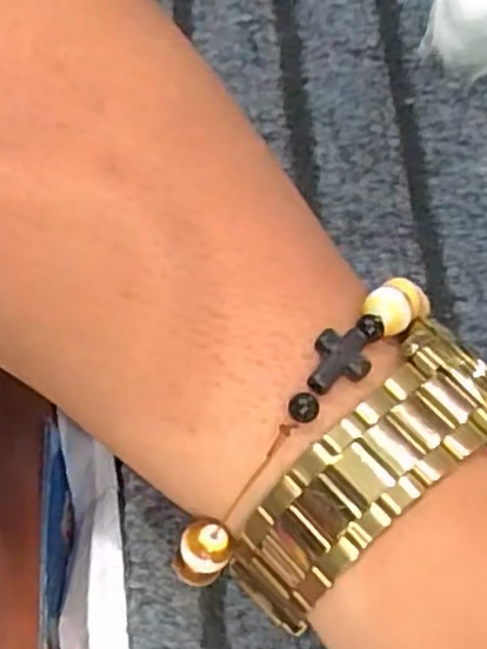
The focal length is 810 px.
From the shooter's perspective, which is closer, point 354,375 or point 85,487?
point 354,375

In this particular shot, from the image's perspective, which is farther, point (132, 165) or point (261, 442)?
point (132, 165)

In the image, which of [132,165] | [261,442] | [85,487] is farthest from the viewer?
[85,487]

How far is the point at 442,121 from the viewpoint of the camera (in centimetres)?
27.3

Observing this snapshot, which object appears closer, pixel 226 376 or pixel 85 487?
pixel 226 376

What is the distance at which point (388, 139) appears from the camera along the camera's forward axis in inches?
10.63

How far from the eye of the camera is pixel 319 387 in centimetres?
15.1

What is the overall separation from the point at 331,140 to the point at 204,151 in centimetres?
9.4

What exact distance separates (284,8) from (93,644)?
0.223 m

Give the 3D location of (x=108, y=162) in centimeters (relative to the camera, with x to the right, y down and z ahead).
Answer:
(-2.7, -3.2, 17.1)

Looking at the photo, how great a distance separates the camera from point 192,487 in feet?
0.531

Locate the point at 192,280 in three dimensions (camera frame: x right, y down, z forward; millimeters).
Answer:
(-10, -8, 166)

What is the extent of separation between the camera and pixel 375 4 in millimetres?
301

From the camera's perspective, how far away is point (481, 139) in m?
0.268

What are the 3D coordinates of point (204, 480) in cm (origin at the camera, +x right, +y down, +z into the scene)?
(-0.8, 3.1, 15.9)

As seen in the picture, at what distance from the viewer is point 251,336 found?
0.158 m

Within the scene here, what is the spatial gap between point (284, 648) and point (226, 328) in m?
0.083

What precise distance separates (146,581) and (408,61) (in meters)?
0.192

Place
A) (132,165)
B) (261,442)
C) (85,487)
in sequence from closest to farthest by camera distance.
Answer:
(261,442), (132,165), (85,487)

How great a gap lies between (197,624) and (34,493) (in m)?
0.106

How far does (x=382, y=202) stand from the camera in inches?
10.09

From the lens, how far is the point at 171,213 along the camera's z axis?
0.171m
